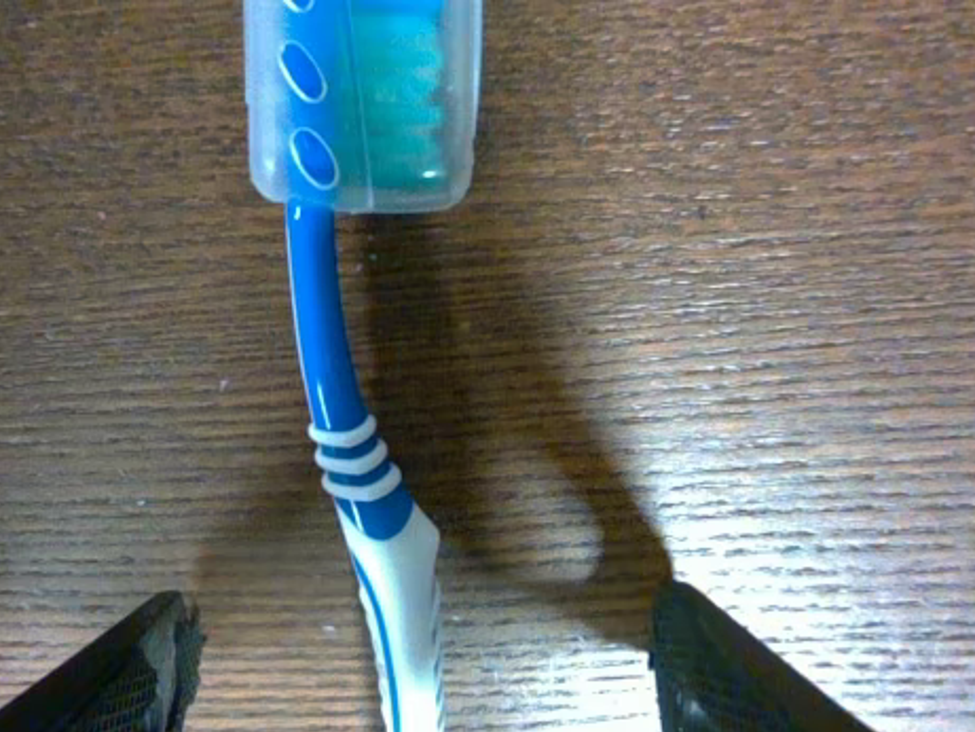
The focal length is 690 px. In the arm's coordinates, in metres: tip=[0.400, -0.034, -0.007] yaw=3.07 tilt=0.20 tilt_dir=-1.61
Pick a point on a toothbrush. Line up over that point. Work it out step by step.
Toothbrush: pixel (350, 453)
Where the gripper would land: (394, 630)
Offset right in the image ≈ -0.006 m
Offset up in the image ≈ 0.028 m
Image right, in the arm's axes = (cos(yaw), sin(yaw)) = (cos(3.07), sin(3.07)) = (-0.997, 0.072)
Image up, in the arm's axes = (-sin(yaw), cos(yaw)) = (-0.072, -0.997)
Move = offset right * image right + offset up * image up = -0.006 * (-0.997, 0.072) + 0.028 * (-0.072, -0.997) = (0.004, -0.028) m
New position = tip + move = (0.400, -0.034) + (0.004, -0.028) = (0.404, -0.062) m
Distance to move = sqrt(0.004^2 + (-0.028)^2) = 0.028 m
Lined up before moving (within 0.02 m)? 0.028 >= 0.02, so no
